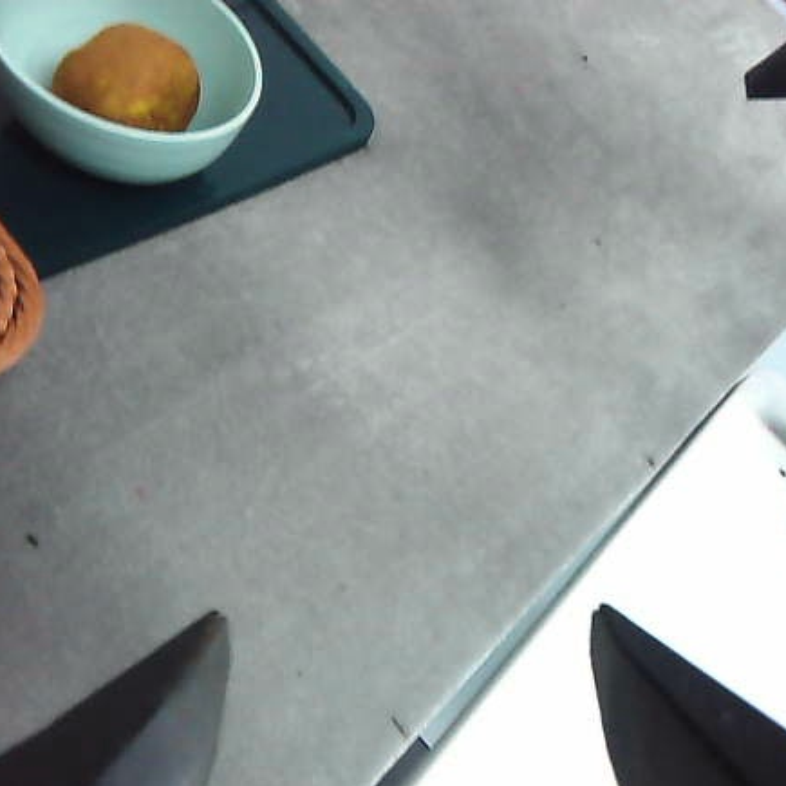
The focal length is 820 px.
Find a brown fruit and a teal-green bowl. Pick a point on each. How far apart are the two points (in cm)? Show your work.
Brown fruit: pixel (129, 74), depth ≈ 37.2 cm
Teal-green bowl: pixel (129, 159), depth ≈ 35.9 cm
Offset across the image ≈ 4.3 cm
Depth offset = 37.2 - 35.9 = 1.3 cm
Distance = √(offset across the image² + depth offset²) = √(4.3² + 1.3²) = 4.5 cm
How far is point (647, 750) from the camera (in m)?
0.098
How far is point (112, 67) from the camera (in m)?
0.370
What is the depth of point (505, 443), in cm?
42.8
